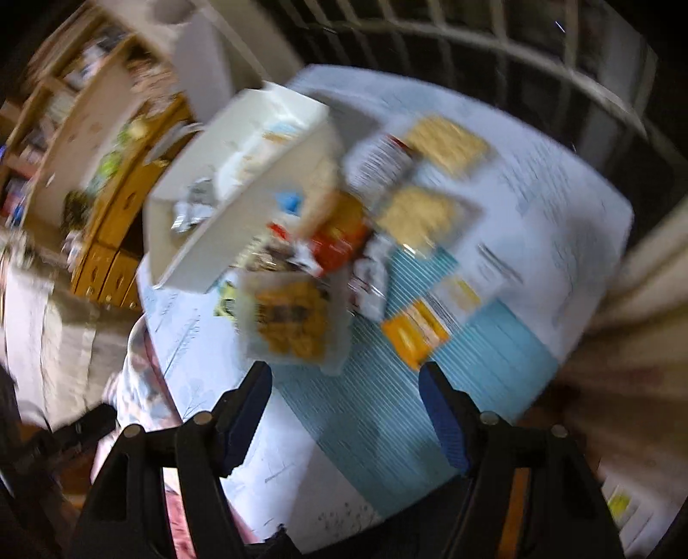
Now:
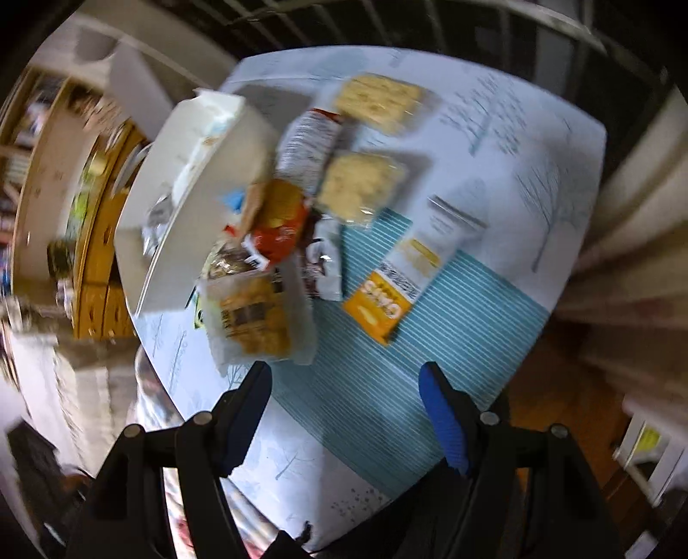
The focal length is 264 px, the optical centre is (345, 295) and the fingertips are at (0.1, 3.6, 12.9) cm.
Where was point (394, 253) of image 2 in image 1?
[441, 288]
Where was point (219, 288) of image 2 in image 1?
[259, 282]
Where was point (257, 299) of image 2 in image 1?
[299, 301]
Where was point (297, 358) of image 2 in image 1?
[326, 367]
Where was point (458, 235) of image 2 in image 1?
[498, 283]
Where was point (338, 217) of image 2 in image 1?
[394, 242]
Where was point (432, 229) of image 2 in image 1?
[478, 274]
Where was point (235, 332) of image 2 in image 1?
[266, 329]
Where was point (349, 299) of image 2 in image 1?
[389, 321]
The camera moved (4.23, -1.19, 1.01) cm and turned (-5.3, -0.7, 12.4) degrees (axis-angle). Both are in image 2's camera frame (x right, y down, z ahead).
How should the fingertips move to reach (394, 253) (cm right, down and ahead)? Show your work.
Same point in image 1: (441, 288)
Lens distortion: too large to triangulate
Depth by eye ≈ 20.9 cm
Right of the camera = (x - centre x) × depth / focal length = (394 - 345) × 20.9 / 264 = 3.9 cm
Down from the camera = (y - centre y) × depth / focal length = (253 - 295) × 20.9 / 264 = -3.3 cm
From the fingertips = (right, down, depth) - fingertips = (3.9, -3.3, 20.9) - (0.1, 3.6, 12.9) = (3.8, -6.9, 8.0) cm
Between the fingers? no
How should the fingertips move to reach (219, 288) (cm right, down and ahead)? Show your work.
Same point in image 1: (259, 282)
Lens distortion: too large to triangulate
Depth by eye ≈ 25.3 cm
Right of the camera ≈ -13.1 cm
Down from the camera ≈ -0.8 cm
From the fingertips = (right, down, depth) - fingertips = (-13.1, -0.8, 25.3) - (0.1, 3.6, 12.9) = (-13.2, -4.4, 12.4) cm
Between the fingers? no
